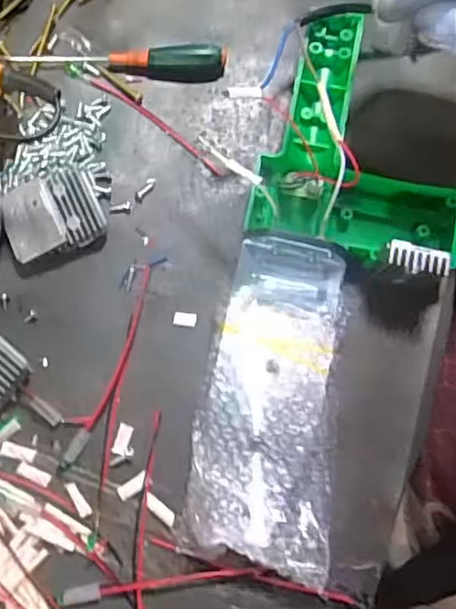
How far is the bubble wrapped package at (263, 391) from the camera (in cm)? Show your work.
Endpoints: (272, 236), (254, 563)
Real span ≈ 17.6 cm
Apparent span = √((272 − 254)² + (563 − 236)²) = 327 px
Focal length ≈ 620 px
Distance = focal length × real span / apparent span = 620 × 17.6 / 327 = 33.4 cm
